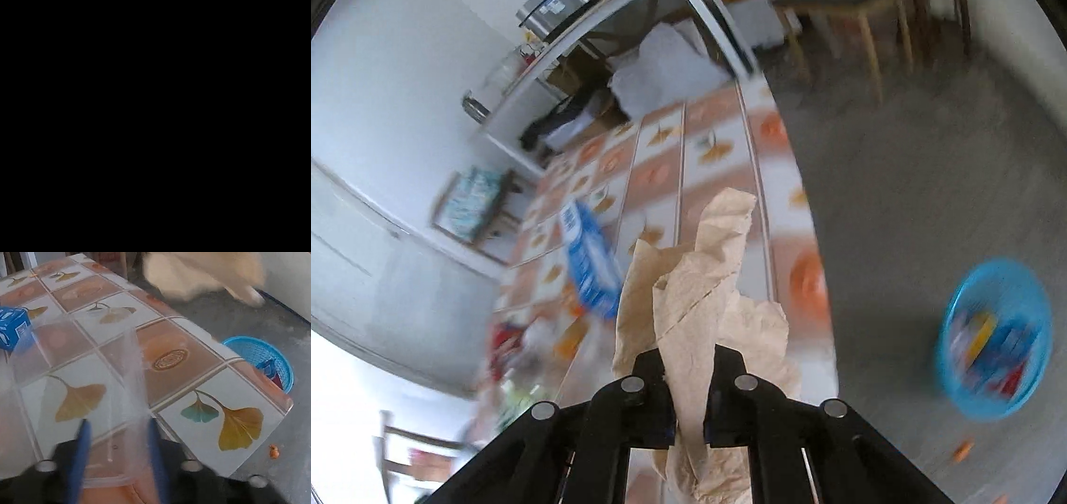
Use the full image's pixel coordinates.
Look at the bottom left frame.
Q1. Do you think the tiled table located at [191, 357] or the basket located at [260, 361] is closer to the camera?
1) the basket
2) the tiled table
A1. 2)

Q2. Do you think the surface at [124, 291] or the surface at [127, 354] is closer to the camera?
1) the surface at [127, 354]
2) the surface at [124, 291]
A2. 1)

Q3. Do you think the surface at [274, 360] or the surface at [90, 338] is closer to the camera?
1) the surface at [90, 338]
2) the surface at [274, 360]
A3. 1)

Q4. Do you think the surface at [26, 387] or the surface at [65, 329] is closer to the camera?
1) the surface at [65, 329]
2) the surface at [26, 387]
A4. 2)

